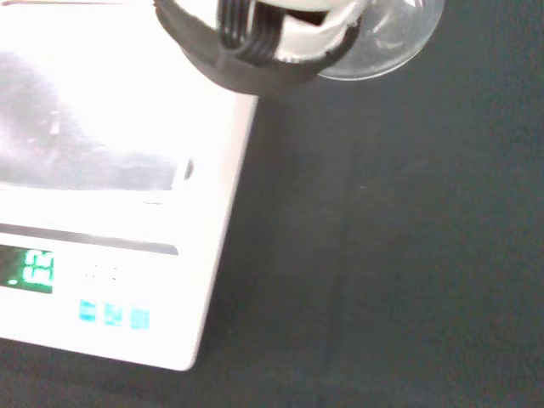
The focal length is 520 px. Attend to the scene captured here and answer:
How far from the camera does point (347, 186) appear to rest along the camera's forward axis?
0.36 meters

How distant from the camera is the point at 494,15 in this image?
41.1 cm

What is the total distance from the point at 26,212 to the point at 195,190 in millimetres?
102

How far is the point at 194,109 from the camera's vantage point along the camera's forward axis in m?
0.30

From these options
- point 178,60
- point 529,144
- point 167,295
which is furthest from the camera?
point 529,144

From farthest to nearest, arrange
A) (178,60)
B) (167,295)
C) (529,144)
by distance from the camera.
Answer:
1. (529,144)
2. (178,60)
3. (167,295)

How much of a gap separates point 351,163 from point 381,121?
0.136 ft

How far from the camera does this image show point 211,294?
1.082 feet

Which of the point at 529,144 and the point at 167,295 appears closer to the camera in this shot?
the point at 167,295

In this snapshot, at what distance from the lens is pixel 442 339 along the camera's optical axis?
0.30 meters

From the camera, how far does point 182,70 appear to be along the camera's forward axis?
314 mm

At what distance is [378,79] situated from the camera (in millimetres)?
396

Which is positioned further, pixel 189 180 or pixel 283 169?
pixel 283 169

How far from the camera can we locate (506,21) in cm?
40.6

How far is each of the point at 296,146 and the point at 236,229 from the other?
0.251ft

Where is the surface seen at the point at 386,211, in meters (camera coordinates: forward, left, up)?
(0.344, -0.074, -0.004)

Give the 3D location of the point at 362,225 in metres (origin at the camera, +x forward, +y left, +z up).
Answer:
(0.341, -0.058, -0.014)

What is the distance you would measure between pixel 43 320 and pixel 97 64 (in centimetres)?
15.8

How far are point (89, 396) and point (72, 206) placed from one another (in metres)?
0.11

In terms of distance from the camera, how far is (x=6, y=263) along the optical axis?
0.31 metres

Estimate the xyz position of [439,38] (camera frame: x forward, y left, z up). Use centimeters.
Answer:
(40.7, -12.8, 12.9)

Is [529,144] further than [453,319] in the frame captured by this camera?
Yes

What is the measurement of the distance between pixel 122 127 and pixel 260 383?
0.556 feet
